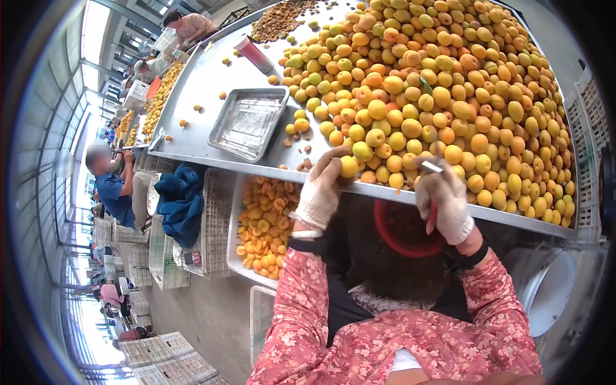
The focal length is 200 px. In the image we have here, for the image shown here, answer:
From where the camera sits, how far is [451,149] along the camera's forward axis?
32.2cm

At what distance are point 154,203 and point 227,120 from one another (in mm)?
993

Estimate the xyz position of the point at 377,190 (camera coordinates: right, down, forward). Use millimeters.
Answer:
(129, -3, 396)

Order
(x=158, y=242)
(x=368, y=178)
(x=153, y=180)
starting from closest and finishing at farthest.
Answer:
(x=368, y=178) → (x=153, y=180) → (x=158, y=242)

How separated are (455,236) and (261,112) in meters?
0.65

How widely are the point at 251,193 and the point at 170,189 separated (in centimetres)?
38.4

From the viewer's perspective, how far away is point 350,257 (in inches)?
31.09

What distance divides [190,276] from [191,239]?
29.99 inches

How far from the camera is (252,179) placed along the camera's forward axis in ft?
2.68

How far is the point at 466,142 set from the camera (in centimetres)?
33.6

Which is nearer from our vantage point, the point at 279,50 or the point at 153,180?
the point at 279,50

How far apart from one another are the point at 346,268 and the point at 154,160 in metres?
2.04

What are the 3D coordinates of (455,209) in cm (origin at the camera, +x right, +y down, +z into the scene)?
(18.6, 2.3, 21.3)

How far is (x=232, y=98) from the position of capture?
0.68 metres

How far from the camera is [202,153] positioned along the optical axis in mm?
750

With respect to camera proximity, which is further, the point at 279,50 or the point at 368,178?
the point at 279,50

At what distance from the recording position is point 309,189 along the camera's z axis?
1.117ft

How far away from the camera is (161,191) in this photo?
0.70 meters

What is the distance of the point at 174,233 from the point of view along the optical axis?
0.70 meters

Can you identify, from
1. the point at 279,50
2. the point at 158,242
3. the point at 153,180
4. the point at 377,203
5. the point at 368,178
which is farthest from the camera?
the point at 158,242

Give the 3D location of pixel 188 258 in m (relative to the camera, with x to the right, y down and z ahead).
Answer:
(-0.587, 0.306, 0.728)

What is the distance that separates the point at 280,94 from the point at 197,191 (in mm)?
548

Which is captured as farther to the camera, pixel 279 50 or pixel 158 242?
pixel 158 242
